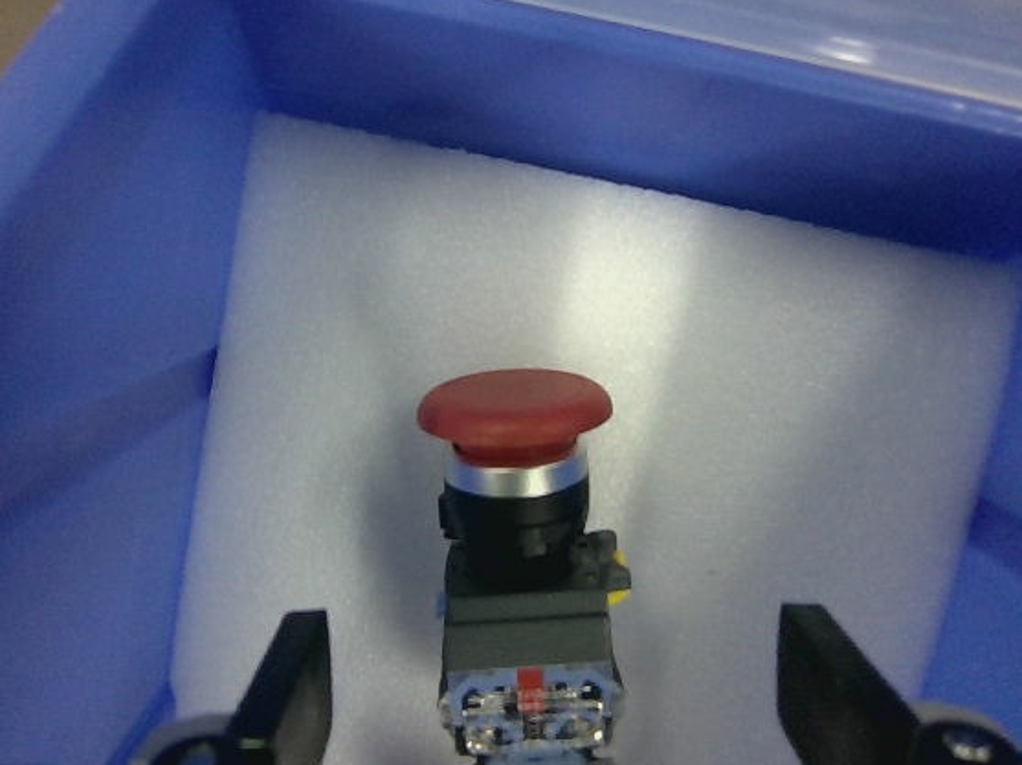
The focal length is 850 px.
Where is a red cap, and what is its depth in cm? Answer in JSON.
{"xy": [507, 417], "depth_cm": 16.0}
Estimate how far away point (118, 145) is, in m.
0.123
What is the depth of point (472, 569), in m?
0.169
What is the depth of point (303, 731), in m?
0.128
